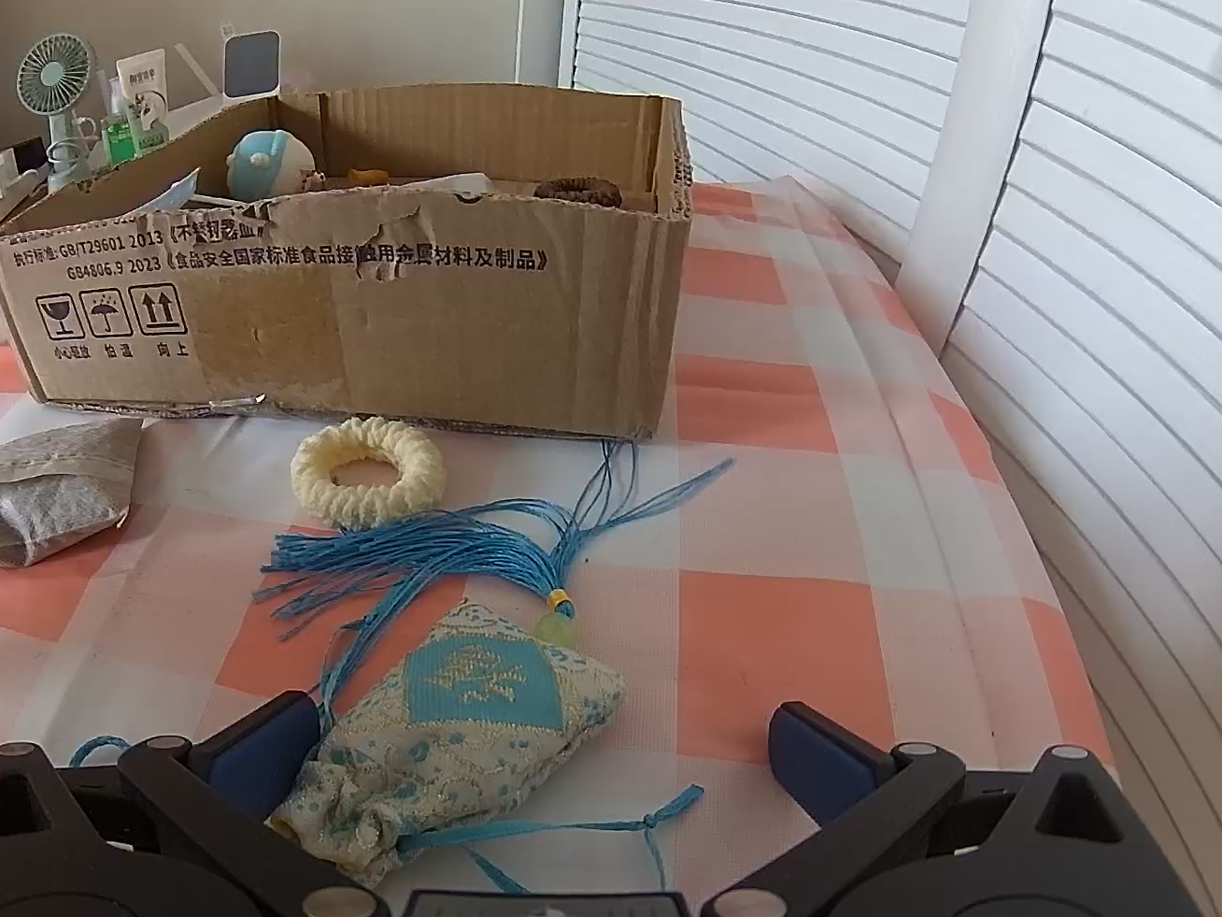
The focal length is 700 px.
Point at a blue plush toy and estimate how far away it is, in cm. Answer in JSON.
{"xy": [271, 161], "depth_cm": 30.4}
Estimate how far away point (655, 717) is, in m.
0.155
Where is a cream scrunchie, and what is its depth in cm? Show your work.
Position in the image: (354, 507)
Edges: (296, 494), (436, 448)
Size in the image = √((436 − 296)² + (494 − 448)²) = 147 px
Real size ≈ 4.3 cm
Distance = focal length × real size ÷ size in the image = 700 × 4.3 ÷ 147 = 20.5 cm
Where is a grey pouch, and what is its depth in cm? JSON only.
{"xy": [48, 490], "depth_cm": 17.5}
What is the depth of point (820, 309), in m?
0.300
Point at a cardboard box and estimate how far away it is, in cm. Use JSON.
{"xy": [510, 308], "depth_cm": 18.6}
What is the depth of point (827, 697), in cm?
15.9
